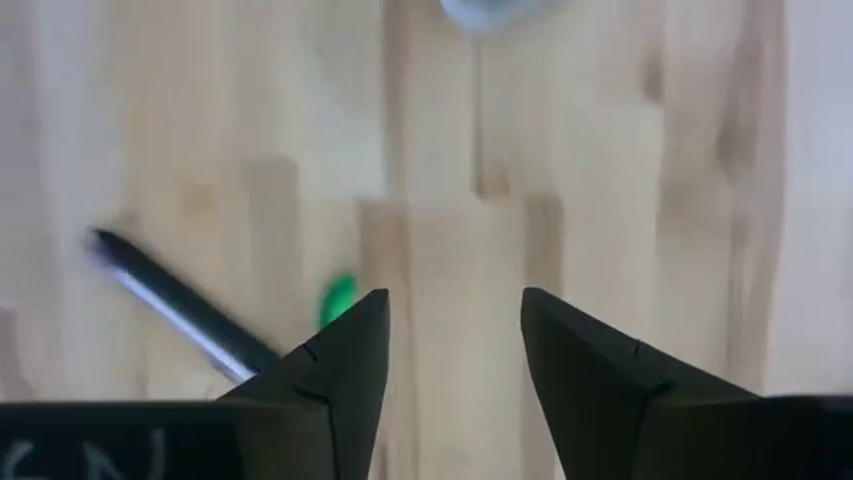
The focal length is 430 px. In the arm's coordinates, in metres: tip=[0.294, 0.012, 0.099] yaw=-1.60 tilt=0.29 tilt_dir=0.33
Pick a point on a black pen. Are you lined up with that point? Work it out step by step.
Black pen: pixel (241, 354)
Where the gripper would land: (470, 258)
Offset right in the image ≈ -0.122 m
Offset up in the image ≈ -0.054 m
Image right, in the arm's axes = (cos(yaw), sin(yaw)) = (cos(-1.60), sin(-1.60)) = (-0.029, -1.000)
Image up, in the arm's axes = (-sin(yaw), cos(yaw)) = (1.000, -0.029)
Move = offset right × image right + offset up × image up = -0.122 × (-0.029, -1.000) + (-0.054) × (1.000, -0.029) = (-0.050, 0.124) m
New position = tip + move = (0.294, 0.012) + (-0.050, 0.124) = (0.244, 0.136) m
Length of the move = √((-0.050)² + 0.124²) = 0.134 m
Lined up (within 0.02 m)? 0.134 ≥ 0.02, so no
